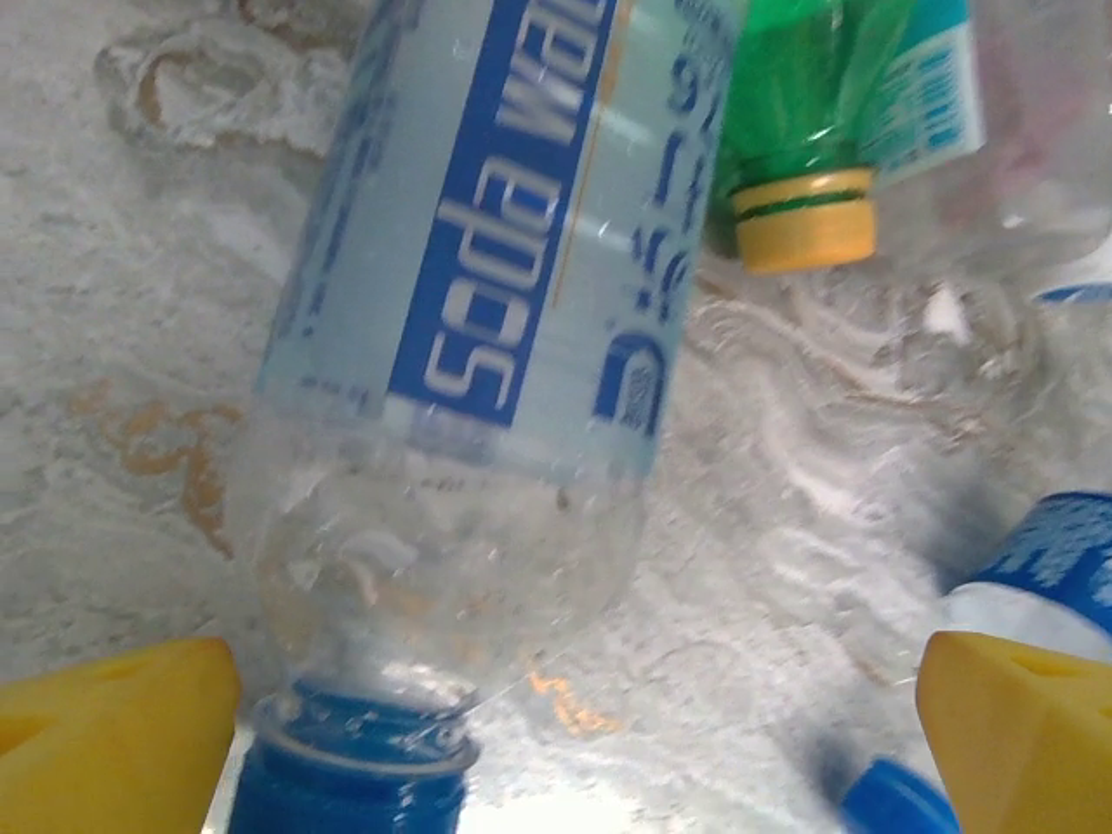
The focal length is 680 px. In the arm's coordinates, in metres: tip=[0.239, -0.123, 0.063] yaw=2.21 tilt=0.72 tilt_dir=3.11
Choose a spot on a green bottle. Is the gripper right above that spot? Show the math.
Green bottle: at (793, 178)
Where the gripper would land: (573, 674)
Error right in the image ≈ 0.065 m
Error up in the image ≈ 0.092 m
Image right, in the arm's axes = (cos(yaw), sin(yaw)) = (cos(2.21), sin(2.21)) = (-0.597, 0.803)
Image up, in the arm's axes = (-sin(yaw), cos(yaw)) = (-0.803, -0.597)
Move = error right × image right + error up × image up = 0.065 × (-0.597, 0.803) + 0.092 × (-0.803, -0.597) = (-0.113, -0.003) m
Target = tip + move = (0.239, -0.123) + (-0.113, -0.003) = (0.126, -0.126) m
Length of the move = √((-0.113)² + (-0.003)²) = 0.113 m
Lined up (within 0.02 m)? 0.113 ≥ 0.02, so no
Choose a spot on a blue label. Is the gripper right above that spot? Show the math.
Blue label: at (1055, 556)
Where the gripper would land: (573, 674)
Error right in the image ≈ 0.154 m
Error up in the image ≈ 0.006 m
Image right, in the arm's axes = (cos(yaw), sin(yaw)) = (cos(2.21), sin(2.21)) = (-0.597, 0.803)
Image up, in the arm's axes = (-sin(yaw), cos(yaw)) = (-0.803, -0.597)
Move = error right × image right + error up × image up = 0.154 × (-0.597, 0.803) + 0.006 × (-0.803, -0.597) = (-0.097, 0.120) m
Target = tip + move = (0.239, -0.123) + (-0.097, 0.120) = (0.142, -0.003) m
Length of the move = √((-0.097)² + 0.120²) = 0.154 m
Lined up (within 0.02 m)? 0.154 ≥ 0.02, so no
